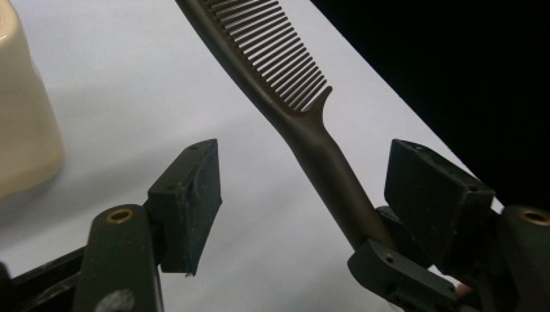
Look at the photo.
what is distance of the point at (82, 190) to the camera
Report lengths in inches. Leave out the unit.
7.2
Estimate the camera's range to the point at (190, 82). Report lengths in inches. Leave out the unit.
10.4
For the point at (352, 182) and the point at (3, 194), whose distance to the camera is larger?
point at (3, 194)
Of the point at (391, 273) and the point at (60, 24), which sits deeper in the scene?
point at (60, 24)
What's the depth to the point at (5, 111)? Report lengths in inches. Leave out the unit.
4.4
